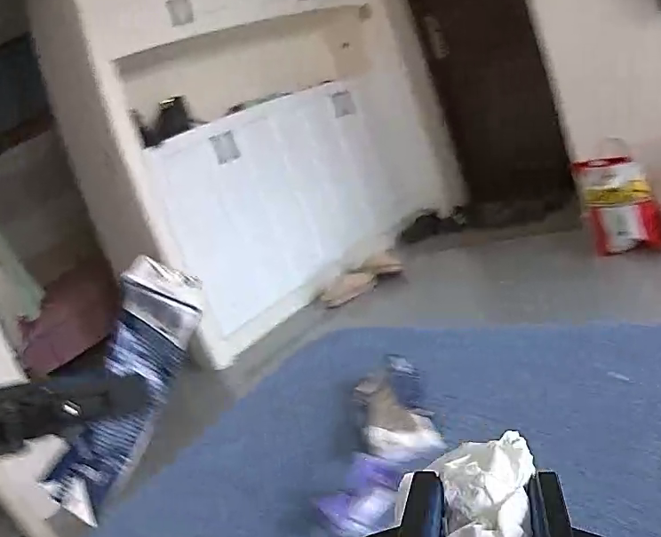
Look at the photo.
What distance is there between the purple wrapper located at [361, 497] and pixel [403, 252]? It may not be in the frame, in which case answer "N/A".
2.42 m
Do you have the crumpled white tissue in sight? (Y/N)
Y
